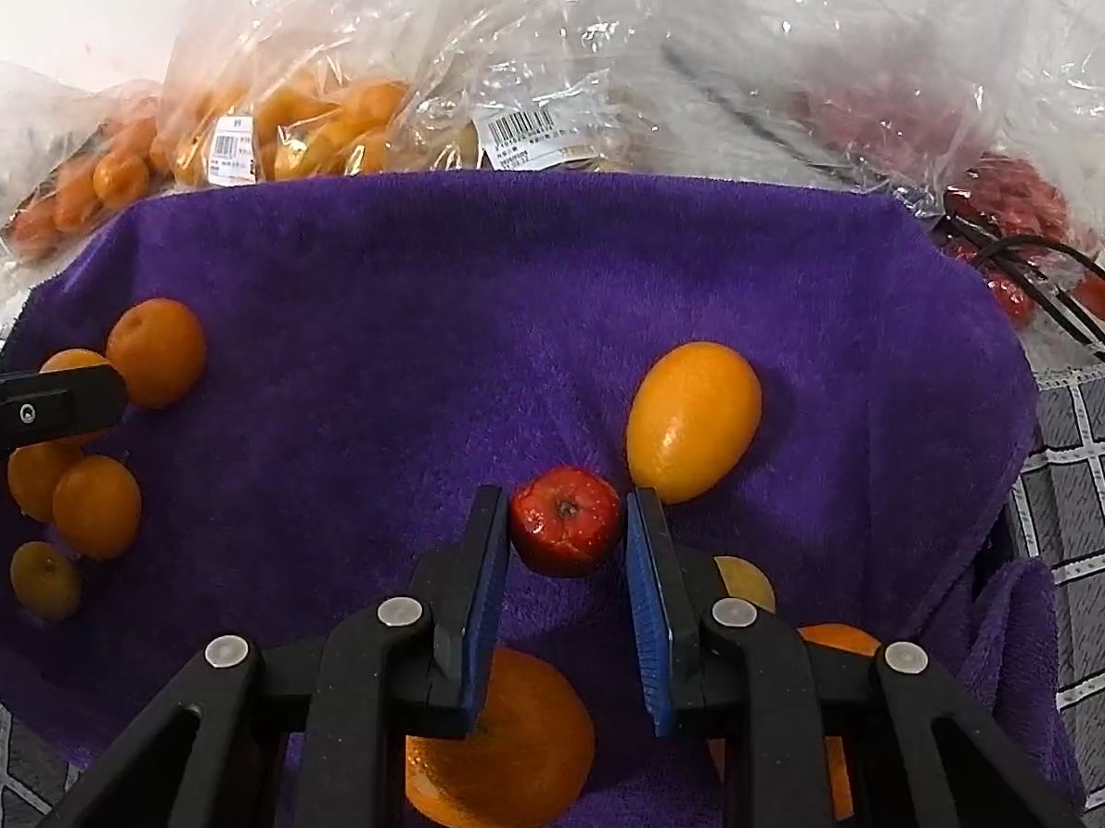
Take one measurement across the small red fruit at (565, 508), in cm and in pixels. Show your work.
Physical span ~ 2.3 cm
Edges: (565, 465), (565, 578)
Span in pixels = 578 - 465 = 113 px
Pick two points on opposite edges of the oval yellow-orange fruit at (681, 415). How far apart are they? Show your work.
Physical span ~ 3.1 cm
Edges: (637, 389), (745, 454)
Span in pixels = sqrt((745 - 637)**2 + (454 - 389)**2) = 126 px
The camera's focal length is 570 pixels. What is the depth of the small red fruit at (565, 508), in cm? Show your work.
Distance from the camera = focal length * physical span / span in pixels = 570 * 2.3 / 113 = 11.6 cm
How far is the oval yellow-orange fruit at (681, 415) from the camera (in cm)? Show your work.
Distance from the camera = focal length * physical span / span in pixels = 570 * 3.1 / 126 = 14.0 cm
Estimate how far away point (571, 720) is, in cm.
9.2
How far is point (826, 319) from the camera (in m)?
0.168
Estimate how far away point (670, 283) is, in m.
0.184
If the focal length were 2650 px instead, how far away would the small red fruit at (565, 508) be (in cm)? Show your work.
Distance from the camera = focal length * physical span / span in pixels = 2650 * 2.3 / 113 = 53.9 cm
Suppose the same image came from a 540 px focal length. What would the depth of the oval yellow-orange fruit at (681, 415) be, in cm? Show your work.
Distance from the camera = focal length * physical span / span in pixels = 540 * 3.1 / 126 = 13.3 cm
